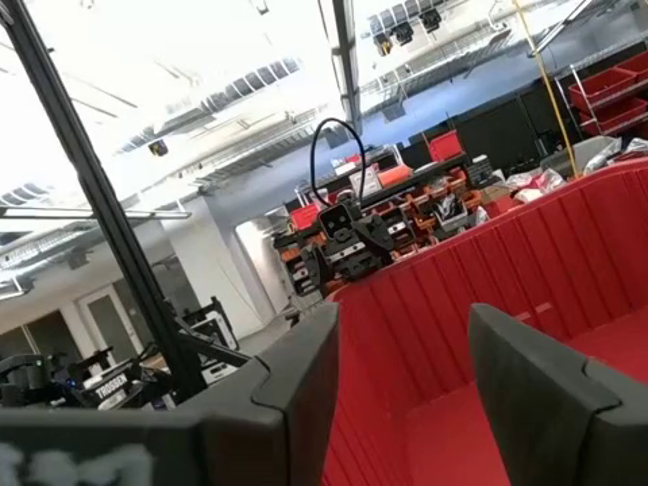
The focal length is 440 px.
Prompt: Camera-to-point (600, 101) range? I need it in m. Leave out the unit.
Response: 3.95

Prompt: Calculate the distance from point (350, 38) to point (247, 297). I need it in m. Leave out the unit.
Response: 3.37

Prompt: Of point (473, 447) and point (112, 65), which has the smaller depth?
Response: point (473, 447)

